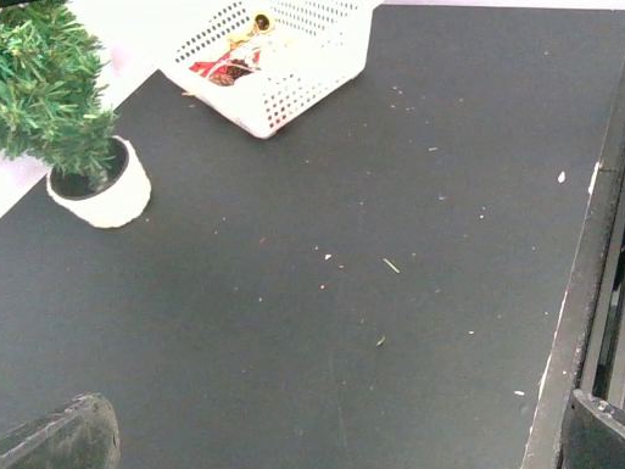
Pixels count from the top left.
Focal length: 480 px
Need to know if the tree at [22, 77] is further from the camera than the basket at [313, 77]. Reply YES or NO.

NO

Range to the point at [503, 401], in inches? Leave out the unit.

14.0

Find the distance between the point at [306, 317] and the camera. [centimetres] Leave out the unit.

44.9

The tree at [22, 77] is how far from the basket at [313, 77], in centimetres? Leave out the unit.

32.2

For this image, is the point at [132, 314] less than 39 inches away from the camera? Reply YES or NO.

YES

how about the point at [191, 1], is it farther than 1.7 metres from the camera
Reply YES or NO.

NO

